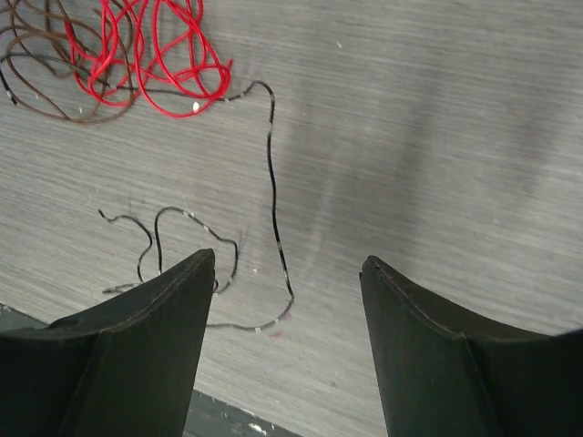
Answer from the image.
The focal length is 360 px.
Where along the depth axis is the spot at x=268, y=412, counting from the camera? 23.6 cm
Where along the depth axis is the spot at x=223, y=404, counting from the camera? 24.6 cm
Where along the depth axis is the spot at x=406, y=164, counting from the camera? 16.7 cm
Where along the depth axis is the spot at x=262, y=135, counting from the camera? 18.4 cm
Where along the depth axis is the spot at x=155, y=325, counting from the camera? 8.6 cm
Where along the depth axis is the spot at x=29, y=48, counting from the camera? 21.3 cm
